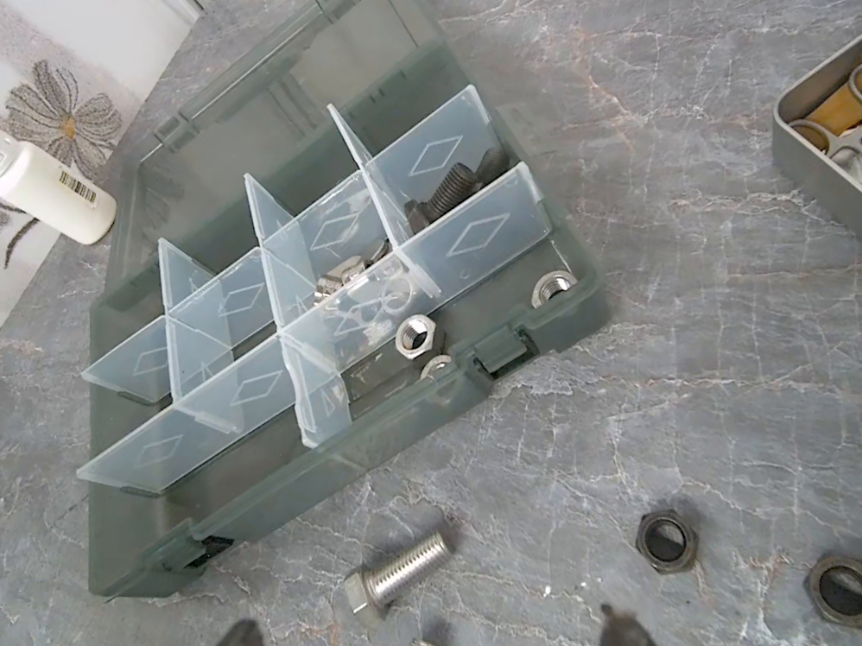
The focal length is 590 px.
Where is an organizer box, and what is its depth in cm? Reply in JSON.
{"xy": [387, 440], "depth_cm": 28.6}
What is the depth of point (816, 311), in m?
0.245
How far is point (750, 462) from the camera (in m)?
0.234
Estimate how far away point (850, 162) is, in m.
0.251
